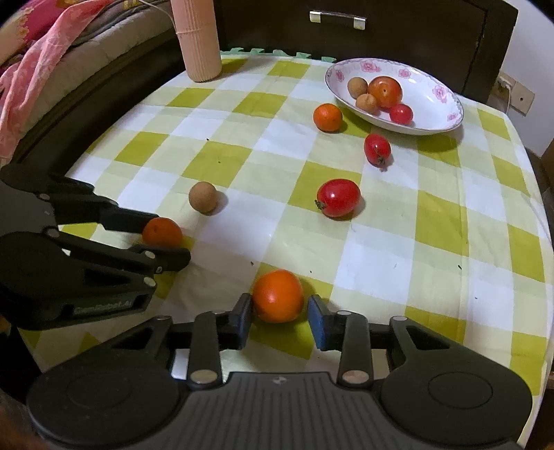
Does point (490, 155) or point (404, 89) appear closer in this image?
point (490, 155)

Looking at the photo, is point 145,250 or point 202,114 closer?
point 145,250

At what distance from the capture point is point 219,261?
19.4cm

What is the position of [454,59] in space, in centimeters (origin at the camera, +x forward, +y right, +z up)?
(25.6, 27.5, 28.5)

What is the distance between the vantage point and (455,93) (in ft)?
0.979

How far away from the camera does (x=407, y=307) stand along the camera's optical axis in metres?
0.168

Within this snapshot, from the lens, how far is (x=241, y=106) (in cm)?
29.5

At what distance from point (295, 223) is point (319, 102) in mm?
186

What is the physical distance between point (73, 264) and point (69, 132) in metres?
0.310

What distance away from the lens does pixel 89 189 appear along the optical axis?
155 mm

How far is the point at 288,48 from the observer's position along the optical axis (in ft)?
1.232

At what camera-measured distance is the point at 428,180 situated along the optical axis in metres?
0.222

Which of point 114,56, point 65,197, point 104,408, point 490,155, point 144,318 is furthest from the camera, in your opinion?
point 114,56

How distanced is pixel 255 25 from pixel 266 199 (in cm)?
38.6

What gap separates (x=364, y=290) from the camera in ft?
0.582

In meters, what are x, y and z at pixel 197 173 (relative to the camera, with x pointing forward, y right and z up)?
(0.240, -0.080, 0.067)

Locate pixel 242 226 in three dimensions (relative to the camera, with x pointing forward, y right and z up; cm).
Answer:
(20.9, -2.9, 1.2)

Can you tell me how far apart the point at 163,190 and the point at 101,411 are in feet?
0.740

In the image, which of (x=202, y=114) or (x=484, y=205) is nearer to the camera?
(x=484, y=205)

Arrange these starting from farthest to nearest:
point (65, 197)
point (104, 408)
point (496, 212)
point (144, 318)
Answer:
point (496, 212), point (144, 318), point (65, 197), point (104, 408)

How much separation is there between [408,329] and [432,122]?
28.6cm

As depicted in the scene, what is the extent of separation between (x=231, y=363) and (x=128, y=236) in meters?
0.144

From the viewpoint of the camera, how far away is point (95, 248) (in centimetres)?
10.9
